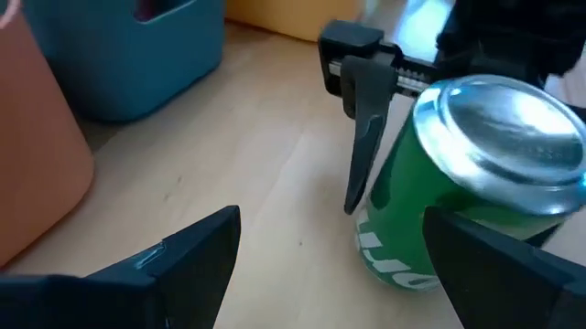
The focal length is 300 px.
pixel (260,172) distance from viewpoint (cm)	23.2
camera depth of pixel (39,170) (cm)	16.1
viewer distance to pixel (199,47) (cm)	26.4
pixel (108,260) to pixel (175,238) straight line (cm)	14.5
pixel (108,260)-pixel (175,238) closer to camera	pixel (175,238)
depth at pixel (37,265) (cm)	18.0
